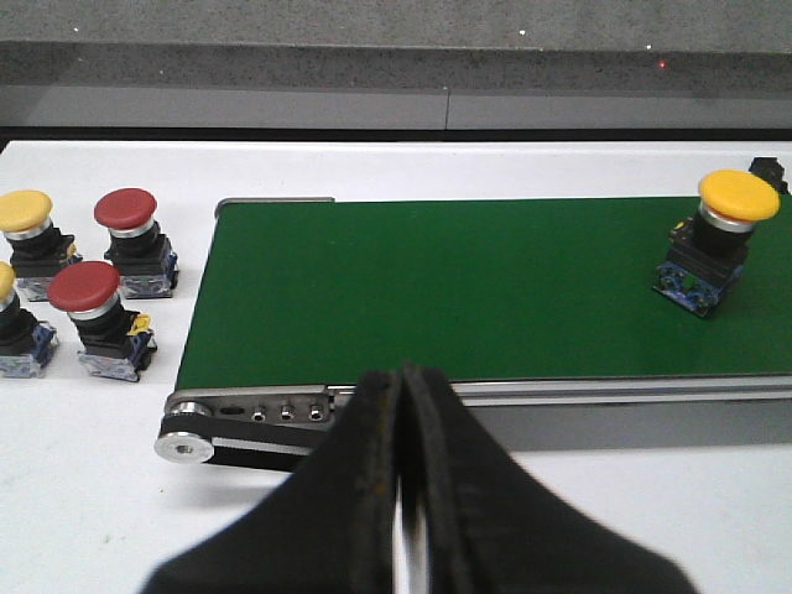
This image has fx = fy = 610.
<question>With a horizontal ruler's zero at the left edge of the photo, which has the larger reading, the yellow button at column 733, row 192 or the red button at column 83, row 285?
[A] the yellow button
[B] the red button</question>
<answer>A</answer>
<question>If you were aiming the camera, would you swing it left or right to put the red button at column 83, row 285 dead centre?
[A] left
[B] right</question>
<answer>A</answer>
